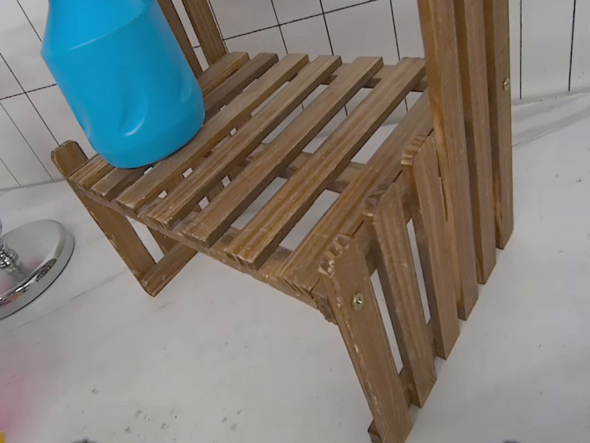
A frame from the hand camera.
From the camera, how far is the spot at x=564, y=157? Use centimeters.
44.8
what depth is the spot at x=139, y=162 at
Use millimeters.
354
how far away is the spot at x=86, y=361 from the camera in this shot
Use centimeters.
45.1
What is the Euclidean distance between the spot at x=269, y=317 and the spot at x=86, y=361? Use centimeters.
18.8
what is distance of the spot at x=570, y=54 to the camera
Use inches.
19.8
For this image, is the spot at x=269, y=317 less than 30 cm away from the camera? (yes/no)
no
